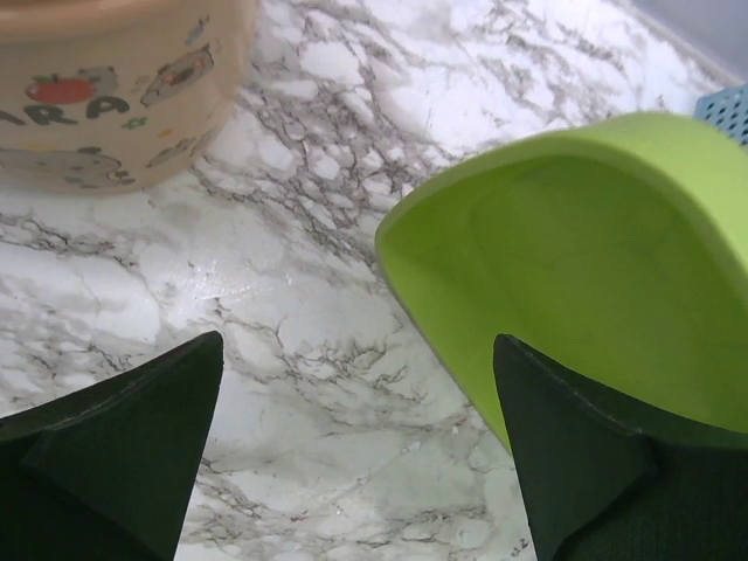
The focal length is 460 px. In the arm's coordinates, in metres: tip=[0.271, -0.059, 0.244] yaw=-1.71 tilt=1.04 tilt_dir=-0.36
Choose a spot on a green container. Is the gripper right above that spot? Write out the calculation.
Green container: pixel (533, 240)
Where the gripper would land: (265, 343)
Error right in the image ≈ 0.187 m
Error up in the image ≈ 0.079 m
Image right, in the arm's axes = (cos(yaw), sin(yaw)) = (cos(-1.71), sin(-1.71)) = (-0.139, -0.990)
Image up, in the arm's axes = (-sin(yaw), cos(yaw)) = (0.990, -0.139)
Move = error right * image right + error up * image up = 0.187 * (-0.139, -0.990) + 0.079 * (0.990, -0.139) = (0.052, -0.196) m
New position = tip + move = (0.271, -0.059) + (0.052, -0.196) = (0.323, -0.255) m
Length of the move = sqrt(0.052^2 + (-0.196)^2) = 0.203 m
Lined up (within 0.02 m)? 0.203 >= 0.02, so no
